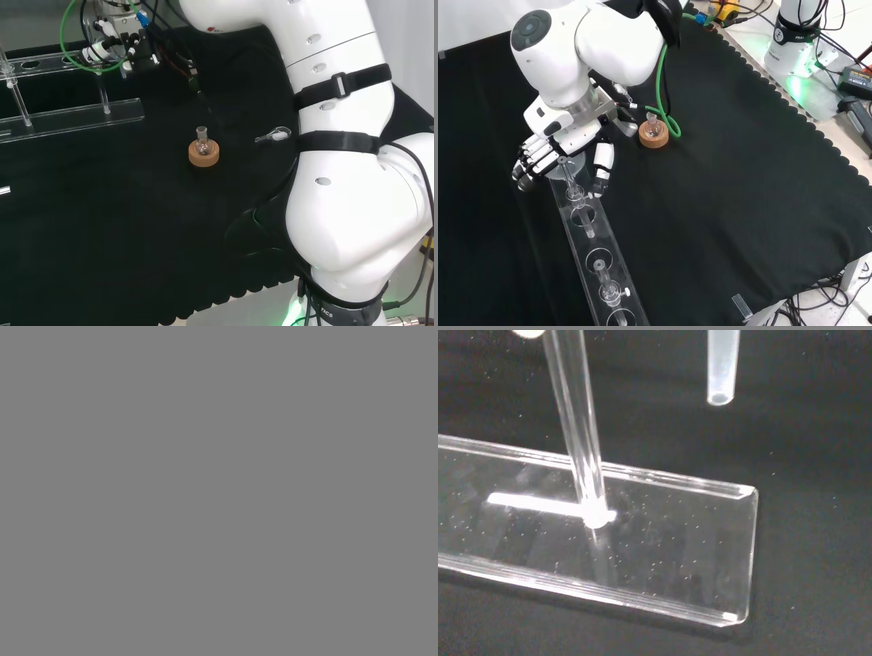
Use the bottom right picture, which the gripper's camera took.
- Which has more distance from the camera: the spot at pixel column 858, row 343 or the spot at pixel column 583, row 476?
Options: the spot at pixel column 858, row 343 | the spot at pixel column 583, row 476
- the spot at pixel column 858, row 343
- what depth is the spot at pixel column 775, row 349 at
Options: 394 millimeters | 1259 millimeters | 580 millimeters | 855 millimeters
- 394 millimeters
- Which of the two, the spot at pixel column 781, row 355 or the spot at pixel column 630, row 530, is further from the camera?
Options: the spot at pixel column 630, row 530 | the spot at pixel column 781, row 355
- the spot at pixel column 781, row 355
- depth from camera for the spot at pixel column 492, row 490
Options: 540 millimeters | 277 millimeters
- 277 millimeters
